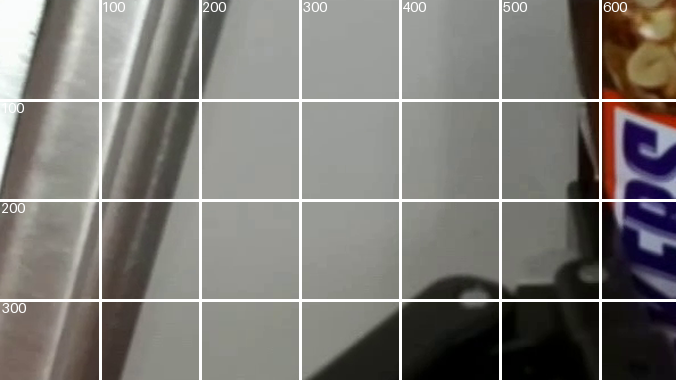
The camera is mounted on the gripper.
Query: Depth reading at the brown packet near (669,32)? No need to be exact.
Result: 13 centimetres.
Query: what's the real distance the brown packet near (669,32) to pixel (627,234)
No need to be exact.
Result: 4 centimetres.
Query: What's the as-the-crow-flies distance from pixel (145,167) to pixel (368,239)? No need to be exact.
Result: 5 centimetres.
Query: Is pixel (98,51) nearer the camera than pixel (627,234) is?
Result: No.
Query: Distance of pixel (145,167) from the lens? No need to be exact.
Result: 19 centimetres.
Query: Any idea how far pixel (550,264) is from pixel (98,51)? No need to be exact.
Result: 10 centimetres.
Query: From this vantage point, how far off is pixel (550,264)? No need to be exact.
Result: 18 centimetres.
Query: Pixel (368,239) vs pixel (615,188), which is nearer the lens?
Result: Pixel (615,188).
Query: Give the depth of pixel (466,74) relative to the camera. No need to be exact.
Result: 17 centimetres.
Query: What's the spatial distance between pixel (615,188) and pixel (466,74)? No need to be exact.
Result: 5 centimetres.
